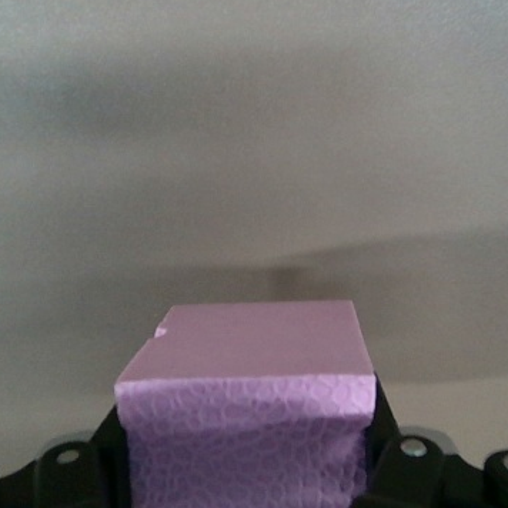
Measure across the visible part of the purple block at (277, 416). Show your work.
Actual span ≈ 5.7 cm
Endpoints: (119, 416), (371, 416)
Span in pixels = 371 - 119 = 252 px
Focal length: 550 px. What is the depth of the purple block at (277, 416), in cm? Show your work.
Depth = focal length * actual span / span in pixels = 550 * 5.7 / 252 = 12.4 cm
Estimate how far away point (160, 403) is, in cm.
11.9
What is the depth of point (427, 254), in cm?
21.8
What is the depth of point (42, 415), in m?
0.255
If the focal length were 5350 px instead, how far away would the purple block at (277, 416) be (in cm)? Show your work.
Depth = focal length * actual span / span in pixels = 5350 * 5.7 / 252 = 121.0 cm
